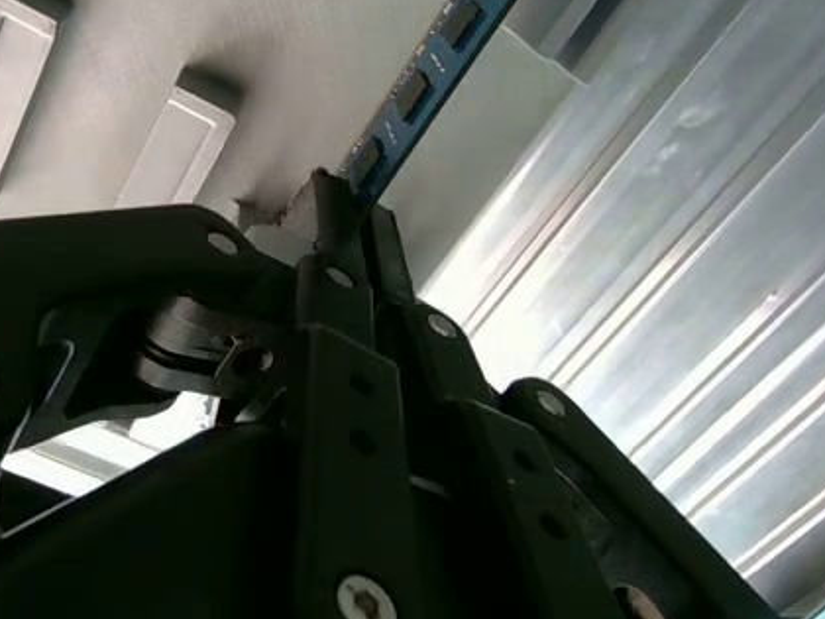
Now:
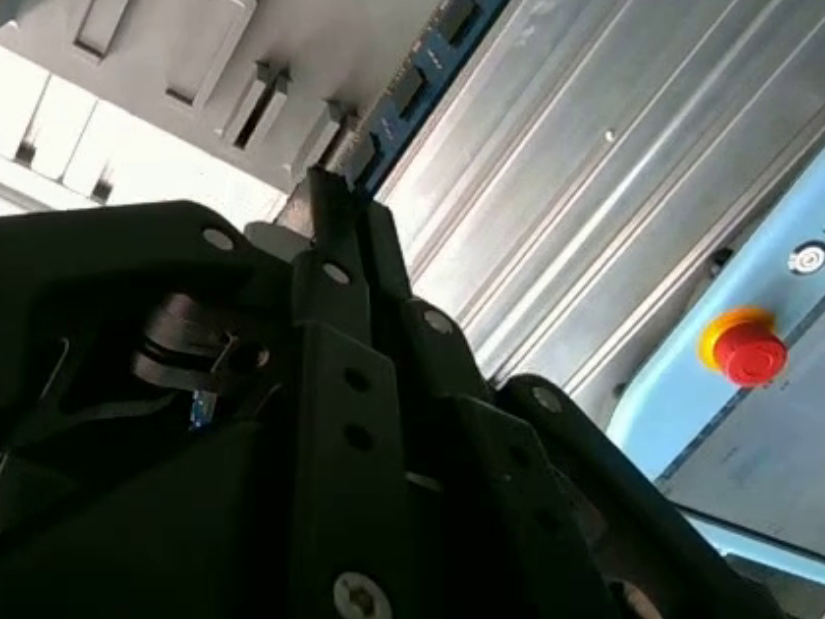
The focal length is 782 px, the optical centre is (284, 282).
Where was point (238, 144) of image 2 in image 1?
hidden
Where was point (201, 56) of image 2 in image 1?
[150, 195]
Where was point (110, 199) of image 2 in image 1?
hidden
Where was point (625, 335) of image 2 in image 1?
[770, 552]
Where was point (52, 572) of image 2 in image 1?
on the gripper
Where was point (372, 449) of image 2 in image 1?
on the gripper
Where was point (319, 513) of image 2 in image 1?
on the gripper
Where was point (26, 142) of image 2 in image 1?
out of view
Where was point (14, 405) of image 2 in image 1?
on the gripper
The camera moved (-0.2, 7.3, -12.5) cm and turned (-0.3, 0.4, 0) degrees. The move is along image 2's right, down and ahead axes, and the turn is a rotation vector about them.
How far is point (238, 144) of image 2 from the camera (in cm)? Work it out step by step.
Same point in image 1: hidden, so can't triangulate
Depth by eye ≈ 33.9 cm
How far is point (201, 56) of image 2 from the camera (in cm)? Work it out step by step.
Same point in image 1: (150, 195)
Lens distortion: small
Corrected for the turn = (150, 195) rotated by (0.3, -0.4, 0) degrees = (144, 191)
Shift in y = 191 − 56 = 135 px
Pixels from centre = 191 − 282 = -91 px
Depth = (focal length × move down − pixels from centre × move ahead) ÷ shift = (782 × 7.3 − (-91) × (-12.5)) ÷ 135 = (5708.6 − 1137.5) ÷ 135 = 4571.1 ÷ 135 = 33.9 cm
